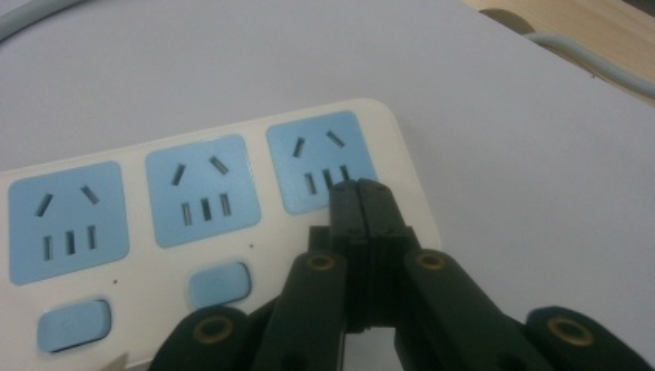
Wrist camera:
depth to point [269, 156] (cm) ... 12
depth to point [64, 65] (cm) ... 16
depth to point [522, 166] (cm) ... 16
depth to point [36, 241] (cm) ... 10
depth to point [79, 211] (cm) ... 11
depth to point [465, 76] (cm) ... 17
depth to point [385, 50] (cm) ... 18
